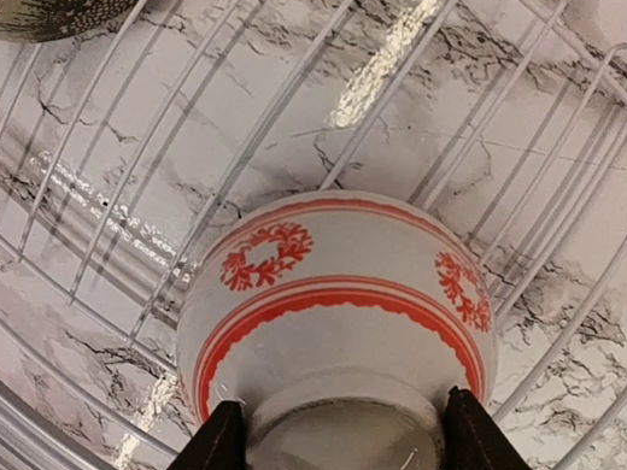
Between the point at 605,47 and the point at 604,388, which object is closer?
the point at 605,47

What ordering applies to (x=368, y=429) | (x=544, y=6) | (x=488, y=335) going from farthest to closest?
(x=544, y=6)
(x=488, y=335)
(x=368, y=429)

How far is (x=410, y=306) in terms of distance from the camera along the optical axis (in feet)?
0.315

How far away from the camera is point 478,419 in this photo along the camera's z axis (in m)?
0.075

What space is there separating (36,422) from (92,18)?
20.9cm

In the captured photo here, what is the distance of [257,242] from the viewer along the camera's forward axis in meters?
0.111

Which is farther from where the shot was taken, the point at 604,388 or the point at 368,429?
the point at 604,388

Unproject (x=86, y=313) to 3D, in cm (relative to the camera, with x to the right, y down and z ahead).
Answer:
(-10.3, 3.7, 16.8)

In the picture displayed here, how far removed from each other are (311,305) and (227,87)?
0.310 feet

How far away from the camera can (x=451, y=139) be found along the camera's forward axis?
15.0cm

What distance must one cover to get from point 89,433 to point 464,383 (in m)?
0.192

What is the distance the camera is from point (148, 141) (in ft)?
0.500

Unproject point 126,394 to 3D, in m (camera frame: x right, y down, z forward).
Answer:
(-0.090, 0.077, 0.176)

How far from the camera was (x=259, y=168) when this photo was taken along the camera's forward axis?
0.504ft

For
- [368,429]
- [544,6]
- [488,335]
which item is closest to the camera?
[368,429]

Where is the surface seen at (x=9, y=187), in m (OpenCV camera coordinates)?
(-0.142, -0.020, 0.157)

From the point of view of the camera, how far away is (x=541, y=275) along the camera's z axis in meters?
0.160

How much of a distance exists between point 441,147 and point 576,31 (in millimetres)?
84

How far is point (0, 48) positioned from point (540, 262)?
265 mm

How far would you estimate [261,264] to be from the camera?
0.345 feet

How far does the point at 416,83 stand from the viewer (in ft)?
0.478

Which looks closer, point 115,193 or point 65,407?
point 115,193

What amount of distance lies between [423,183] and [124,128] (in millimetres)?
120
